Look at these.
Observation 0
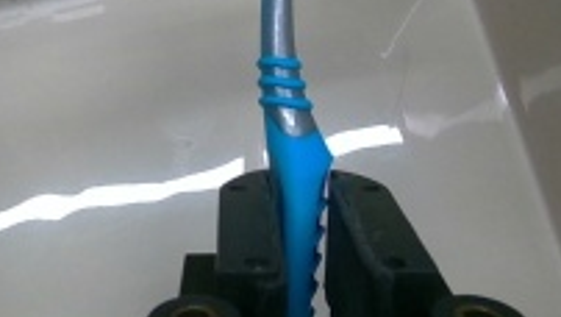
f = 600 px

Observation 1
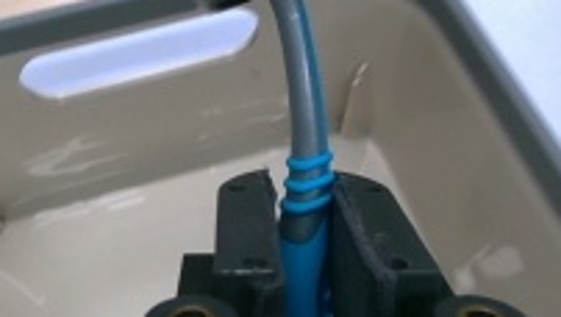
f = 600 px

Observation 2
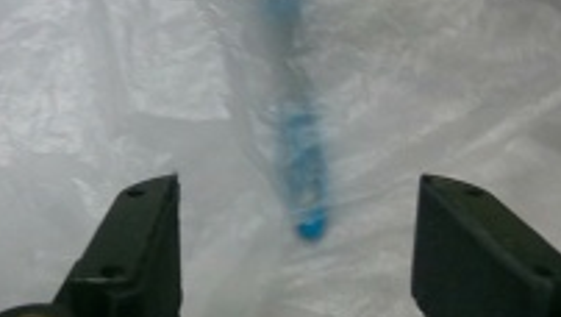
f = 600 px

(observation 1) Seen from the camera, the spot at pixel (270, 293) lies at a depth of 7.3 cm.
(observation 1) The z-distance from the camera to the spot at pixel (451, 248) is 22.1 cm.
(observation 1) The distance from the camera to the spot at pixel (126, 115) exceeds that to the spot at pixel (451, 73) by 3.0 cm.
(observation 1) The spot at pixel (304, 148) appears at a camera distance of 8.3 cm.
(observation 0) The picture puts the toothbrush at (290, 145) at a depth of 8.9 cm.
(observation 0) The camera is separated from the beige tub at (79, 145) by 15.2 cm.
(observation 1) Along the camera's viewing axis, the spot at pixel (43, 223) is 23.7 cm out.
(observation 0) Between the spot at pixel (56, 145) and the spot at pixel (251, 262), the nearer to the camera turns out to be the spot at pixel (251, 262).
